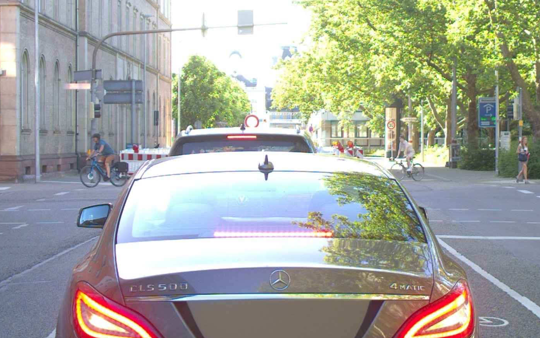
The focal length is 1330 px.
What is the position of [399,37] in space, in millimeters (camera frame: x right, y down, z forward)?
(6784, -6812, 69602)

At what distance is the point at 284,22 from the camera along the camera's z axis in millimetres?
47742

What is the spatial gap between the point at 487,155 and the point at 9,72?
3026 cm

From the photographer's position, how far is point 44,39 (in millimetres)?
47139

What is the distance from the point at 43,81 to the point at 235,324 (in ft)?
141

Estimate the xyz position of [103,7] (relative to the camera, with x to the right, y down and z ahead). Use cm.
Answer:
(-742, -713, 5949)

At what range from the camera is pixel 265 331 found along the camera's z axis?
5134 mm

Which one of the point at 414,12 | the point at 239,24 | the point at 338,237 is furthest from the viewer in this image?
the point at 414,12

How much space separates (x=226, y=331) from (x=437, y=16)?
6066cm

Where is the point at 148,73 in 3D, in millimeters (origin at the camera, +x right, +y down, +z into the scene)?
(-6897, -5394, 75851)

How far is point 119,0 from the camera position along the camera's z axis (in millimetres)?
63971

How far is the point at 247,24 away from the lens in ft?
157

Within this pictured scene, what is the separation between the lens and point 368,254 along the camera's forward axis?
527 centimetres

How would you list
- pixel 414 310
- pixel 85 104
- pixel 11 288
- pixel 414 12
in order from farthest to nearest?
pixel 414 12 > pixel 85 104 > pixel 11 288 > pixel 414 310

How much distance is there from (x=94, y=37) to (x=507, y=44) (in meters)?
17.5

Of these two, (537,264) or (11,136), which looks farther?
(11,136)

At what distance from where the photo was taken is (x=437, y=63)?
72.2 m

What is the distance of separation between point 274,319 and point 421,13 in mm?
61178

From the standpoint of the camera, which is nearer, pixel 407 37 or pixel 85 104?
pixel 85 104

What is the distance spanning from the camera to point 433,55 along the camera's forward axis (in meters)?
75.4

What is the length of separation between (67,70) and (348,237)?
4802 centimetres

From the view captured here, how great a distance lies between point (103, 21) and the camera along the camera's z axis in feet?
196

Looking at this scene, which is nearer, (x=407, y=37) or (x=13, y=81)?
(x=13, y=81)
